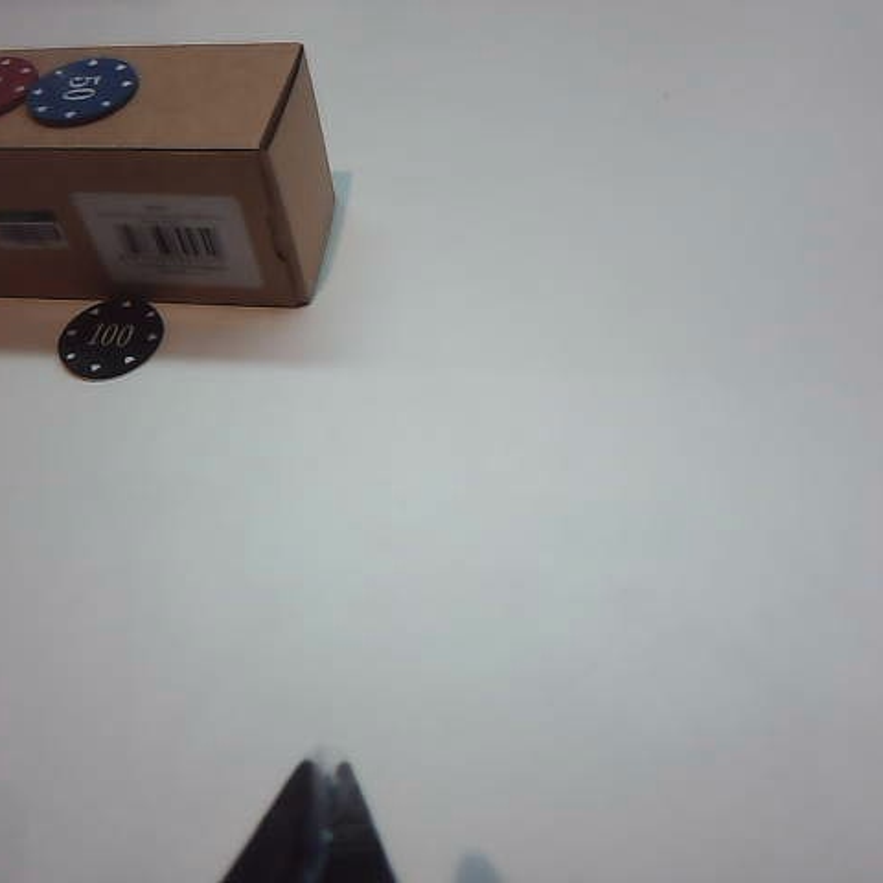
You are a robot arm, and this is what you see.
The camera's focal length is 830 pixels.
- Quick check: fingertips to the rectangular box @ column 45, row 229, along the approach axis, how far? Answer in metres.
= 0.232
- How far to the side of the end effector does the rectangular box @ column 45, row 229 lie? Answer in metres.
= left 0.124
